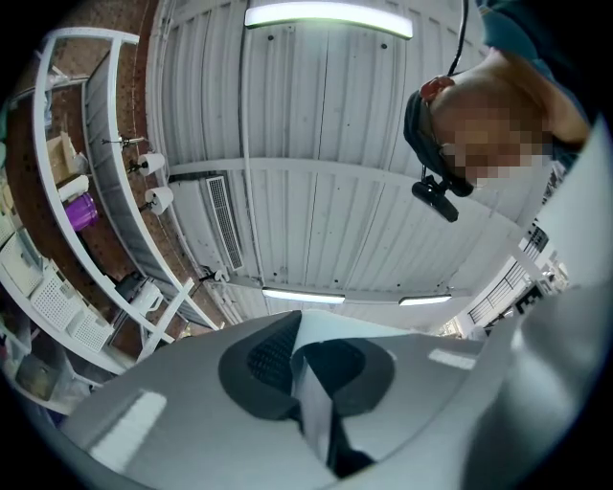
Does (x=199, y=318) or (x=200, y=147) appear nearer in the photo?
(x=200, y=147)

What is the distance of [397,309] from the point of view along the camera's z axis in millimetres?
2828

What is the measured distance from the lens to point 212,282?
6.915 ft

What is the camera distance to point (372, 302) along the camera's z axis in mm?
2254

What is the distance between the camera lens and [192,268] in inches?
77.16

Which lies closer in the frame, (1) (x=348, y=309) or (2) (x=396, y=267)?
(2) (x=396, y=267)

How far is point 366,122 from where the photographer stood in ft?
3.45

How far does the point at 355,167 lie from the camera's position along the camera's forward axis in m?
1.15

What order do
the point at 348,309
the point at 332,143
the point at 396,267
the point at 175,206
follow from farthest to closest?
1. the point at 348,309
2. the point at 396,267
3. the point at 175,206
4. the point at 332,143

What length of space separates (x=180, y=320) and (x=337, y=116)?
3.18m

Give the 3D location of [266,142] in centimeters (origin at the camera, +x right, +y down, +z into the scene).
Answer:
(-36.8, -101.2, 124.0)

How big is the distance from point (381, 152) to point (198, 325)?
3.49m

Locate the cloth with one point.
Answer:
[315, 407]

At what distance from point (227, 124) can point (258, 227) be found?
125.2 cm

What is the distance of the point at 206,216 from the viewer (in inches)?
57.06

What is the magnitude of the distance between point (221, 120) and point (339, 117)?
1183 millimetres

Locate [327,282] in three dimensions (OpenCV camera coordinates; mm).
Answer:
(393, 665, 2379)

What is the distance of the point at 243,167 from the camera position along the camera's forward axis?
3.984 feet
